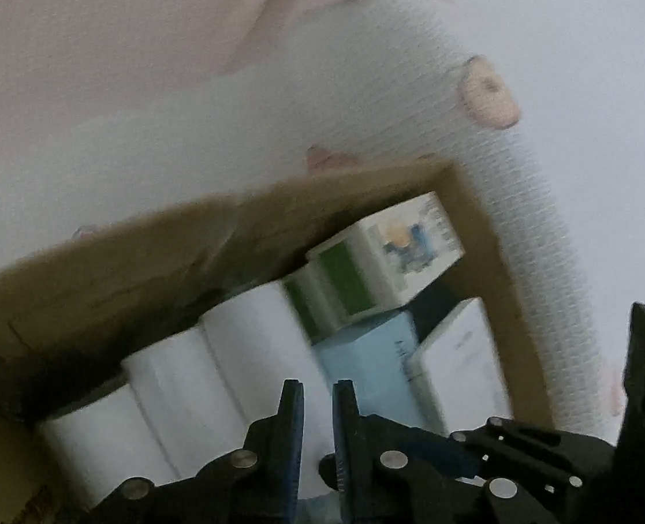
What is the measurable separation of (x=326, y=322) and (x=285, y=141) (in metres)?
0.205

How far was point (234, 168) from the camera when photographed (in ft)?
1.065

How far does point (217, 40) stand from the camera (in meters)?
0.297

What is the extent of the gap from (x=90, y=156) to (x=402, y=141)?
260 millimetres

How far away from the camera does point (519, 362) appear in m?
0.219

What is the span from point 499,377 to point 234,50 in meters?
0.380

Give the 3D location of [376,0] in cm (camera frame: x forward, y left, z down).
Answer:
(21.7, -4.0, -20.4)

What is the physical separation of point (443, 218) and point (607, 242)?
0.140 m

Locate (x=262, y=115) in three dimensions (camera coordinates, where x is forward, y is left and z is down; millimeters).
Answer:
(339, 61, -152)

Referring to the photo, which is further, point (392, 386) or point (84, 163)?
point (84, 163)

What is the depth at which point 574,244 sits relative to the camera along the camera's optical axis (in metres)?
0.203

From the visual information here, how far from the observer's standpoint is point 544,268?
0.679ft

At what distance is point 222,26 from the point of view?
0.283 m

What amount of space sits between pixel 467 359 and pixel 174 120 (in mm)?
324

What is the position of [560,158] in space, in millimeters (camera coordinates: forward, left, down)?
(207, -170, -80)

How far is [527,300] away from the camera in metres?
0.212

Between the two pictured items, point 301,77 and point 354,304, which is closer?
point 354,304

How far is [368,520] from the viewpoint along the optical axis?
0.183ft

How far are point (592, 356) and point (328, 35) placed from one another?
12.83 inches

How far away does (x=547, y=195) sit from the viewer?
0.204m

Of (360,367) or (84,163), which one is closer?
(360,367)
